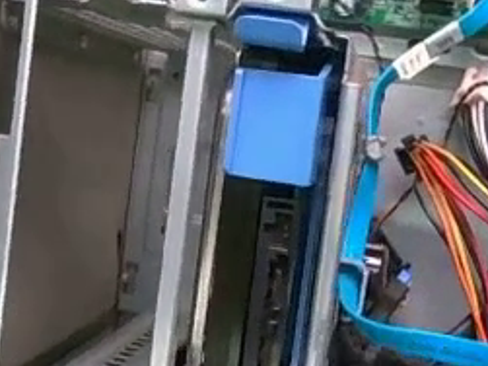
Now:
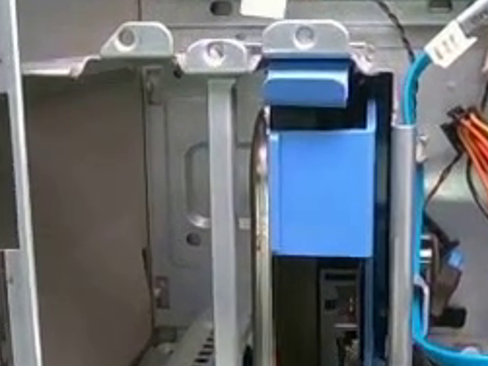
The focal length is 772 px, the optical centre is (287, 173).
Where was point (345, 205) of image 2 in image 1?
[291, 138]
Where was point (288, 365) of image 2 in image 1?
[223, 281]
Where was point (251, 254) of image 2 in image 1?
[207, 179]
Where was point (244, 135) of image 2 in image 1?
[216, 77]
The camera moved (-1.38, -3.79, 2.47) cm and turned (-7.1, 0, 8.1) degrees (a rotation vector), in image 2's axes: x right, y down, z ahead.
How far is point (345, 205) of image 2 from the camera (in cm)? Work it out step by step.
Match in image 1: (291, 138)
Lens distortion: small
With the camera's turn undone = (291, 138) rotated by (7.1, 0, -8.1) degrees = (279, 41)
Parallax in y = 41 - 205 = -164 px
Pixels from centre = 41 - 173 = -132 px
Depth = (focal length × move down - pixels from centre × move ahead) / parallax = (772 × (-3.79) - (-132) × 2.47) / (-164) = (-2925.88 - (-326.04)) / (-164) = -2599.84 / (-164) = 15.9 cm
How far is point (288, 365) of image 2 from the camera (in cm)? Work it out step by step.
Match in image 1: (223, 281)
Lens distortion: small
With the camera's turn undone = (223, 281) rotated by (7.1, 0, -8.1) degrees = (233, 193)
Parallax in y = 193 - 365 = -172 px
Pixels from centre = 193 - 173 = 20 px
Depth = (focal length × move down - pixels from centre × move ahead) / parallax = (772 × (-3.79) - 20 × 2.47) / (-172) = (-2925.88 - 49.4) / (-172) = -2975.28 / (-172) = 17.3 cm
